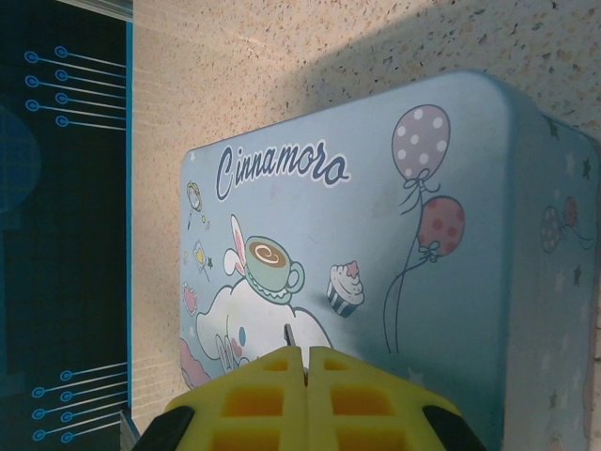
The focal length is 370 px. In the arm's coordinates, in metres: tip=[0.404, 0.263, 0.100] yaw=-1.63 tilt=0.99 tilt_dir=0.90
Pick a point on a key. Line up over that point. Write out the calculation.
Key: at (288, 334)
Going straight down, the gripper lands at: (340, 356)
Error right in the picture ≈ -0.025 m
Error up in the picture ≈ 0.002 m
Picture right, in the arm's axes = (cos(yaw), sin(yaw)) = (cos(-1.63), sin(-1.63)) = (-0.059, -0.998)
Picture up, in the arm's axes = (-sin(yaw), cos(yaw)) = (0.998, -0.059)
Move = error right · picture right + error up · picture up = -0.025 · (-0.059, -0.998) + 0.002 · (0.998, -0.059) = (0.003, 0.025) m
Goal = tip + move = (0.404, 0.263) + (0.003, 0.025) = (0.407, 0.288) m
Distance to move = √(0.003² + 0.025²) = 0.025 m
Lined up before the move (within 0.02 m)? 0.025 ≥ 0.02, so no
